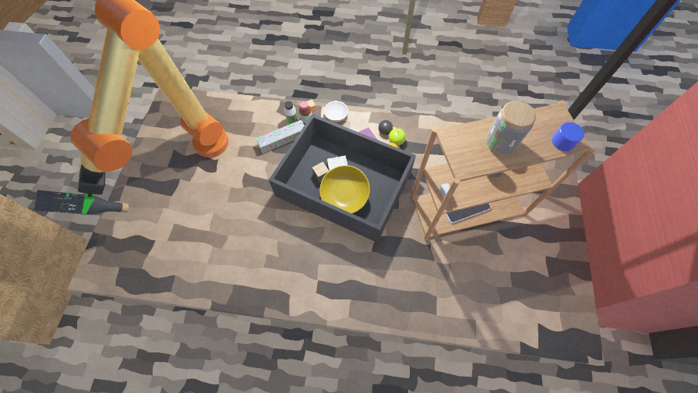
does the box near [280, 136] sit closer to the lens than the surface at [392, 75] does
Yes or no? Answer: yes
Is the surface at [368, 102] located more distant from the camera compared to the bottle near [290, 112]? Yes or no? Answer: yes
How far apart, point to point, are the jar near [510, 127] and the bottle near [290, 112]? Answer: 0.82 m
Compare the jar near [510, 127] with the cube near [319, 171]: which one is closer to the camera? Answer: the jar
